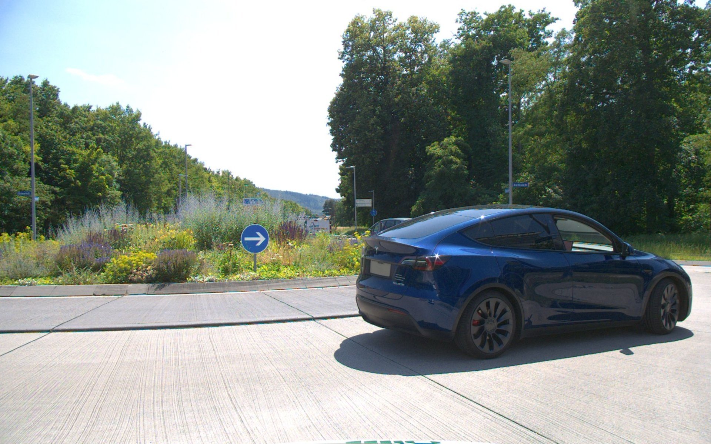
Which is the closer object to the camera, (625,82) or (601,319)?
(601,319)

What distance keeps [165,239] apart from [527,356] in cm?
997

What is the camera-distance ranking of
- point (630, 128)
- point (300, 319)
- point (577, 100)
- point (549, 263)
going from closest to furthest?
point (549, 263) → point (300, 319) → point (630, 128) → point (577, 100)

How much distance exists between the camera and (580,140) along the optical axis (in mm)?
38770

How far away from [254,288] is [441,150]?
42.6m

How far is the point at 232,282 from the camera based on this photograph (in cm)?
1137

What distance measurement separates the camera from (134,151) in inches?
2867

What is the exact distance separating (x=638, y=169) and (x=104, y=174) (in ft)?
158

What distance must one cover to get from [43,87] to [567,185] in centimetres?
5464

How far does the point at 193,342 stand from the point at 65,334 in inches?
73.3

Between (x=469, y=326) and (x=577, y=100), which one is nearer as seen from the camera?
(x=469, y=326)

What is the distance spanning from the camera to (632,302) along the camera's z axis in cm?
729

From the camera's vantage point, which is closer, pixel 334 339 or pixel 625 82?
pixel 334 339

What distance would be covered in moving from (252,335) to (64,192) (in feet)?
176

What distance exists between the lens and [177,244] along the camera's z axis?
45.4ft

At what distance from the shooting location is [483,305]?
633cm

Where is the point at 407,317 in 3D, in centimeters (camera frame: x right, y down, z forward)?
(47, 96, 609)

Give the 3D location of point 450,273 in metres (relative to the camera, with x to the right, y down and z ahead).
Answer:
(0.92, 0.55, 6.19)

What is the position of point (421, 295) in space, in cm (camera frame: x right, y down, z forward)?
(61, 75, 607)

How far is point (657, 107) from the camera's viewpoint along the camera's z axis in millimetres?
33493

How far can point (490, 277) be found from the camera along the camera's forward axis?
21.0ft

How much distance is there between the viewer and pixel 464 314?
6.20 metres

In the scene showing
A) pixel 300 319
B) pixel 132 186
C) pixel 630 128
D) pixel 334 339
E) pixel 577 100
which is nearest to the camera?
pixel 334 339
